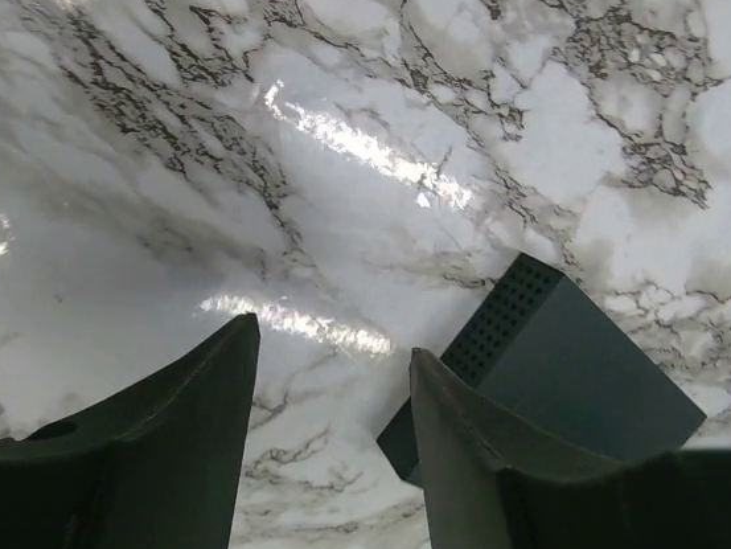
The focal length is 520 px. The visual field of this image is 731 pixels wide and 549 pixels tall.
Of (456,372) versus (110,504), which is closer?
(110,504)

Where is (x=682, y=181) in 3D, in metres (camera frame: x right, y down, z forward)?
(0.142, -0.041, 0.236)

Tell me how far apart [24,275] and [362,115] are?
108 mm

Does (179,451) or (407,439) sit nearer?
(179,451)

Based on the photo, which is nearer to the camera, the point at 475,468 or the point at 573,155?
the point at 475,468

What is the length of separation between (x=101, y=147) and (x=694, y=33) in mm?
219

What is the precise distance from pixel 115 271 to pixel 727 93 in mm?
253

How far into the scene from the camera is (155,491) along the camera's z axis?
74 mm

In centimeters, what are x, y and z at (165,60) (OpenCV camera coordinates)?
(-5.2, -5.6, 13.5)

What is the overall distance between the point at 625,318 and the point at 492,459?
21.5 centimetres

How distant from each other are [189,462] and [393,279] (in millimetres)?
113

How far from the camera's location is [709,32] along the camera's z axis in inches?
8.27

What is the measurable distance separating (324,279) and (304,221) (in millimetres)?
22

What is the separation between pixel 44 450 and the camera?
62 millimetres

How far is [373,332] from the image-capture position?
195 millimetres

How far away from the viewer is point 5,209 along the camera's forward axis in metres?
0.131

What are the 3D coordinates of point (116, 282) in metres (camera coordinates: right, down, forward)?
(-0.073, 0.002, 0.150)

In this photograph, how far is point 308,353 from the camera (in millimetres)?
186

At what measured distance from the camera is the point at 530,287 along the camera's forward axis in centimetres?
19.8

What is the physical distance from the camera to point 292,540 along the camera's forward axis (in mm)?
217

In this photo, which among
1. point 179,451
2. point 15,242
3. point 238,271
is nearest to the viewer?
point 179,451

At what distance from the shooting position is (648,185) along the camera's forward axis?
22.8cm

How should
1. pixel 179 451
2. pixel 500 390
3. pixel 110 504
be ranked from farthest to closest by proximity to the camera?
1. pixel 500 390
2. pixel 179 451
3. pixel 110 504
